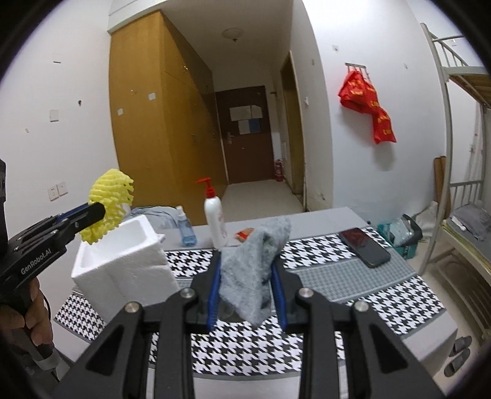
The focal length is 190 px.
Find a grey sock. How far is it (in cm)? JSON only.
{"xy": [246, 265], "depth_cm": 9.6}
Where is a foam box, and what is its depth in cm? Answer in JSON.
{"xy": [116, 270], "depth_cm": 23.6}
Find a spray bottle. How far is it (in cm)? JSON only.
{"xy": [214, 212], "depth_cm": 48.2}
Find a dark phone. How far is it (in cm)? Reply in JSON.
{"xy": [370, 252], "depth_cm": 37.5}
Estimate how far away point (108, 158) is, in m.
1.300
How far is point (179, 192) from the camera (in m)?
1.568
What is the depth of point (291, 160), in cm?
284.1
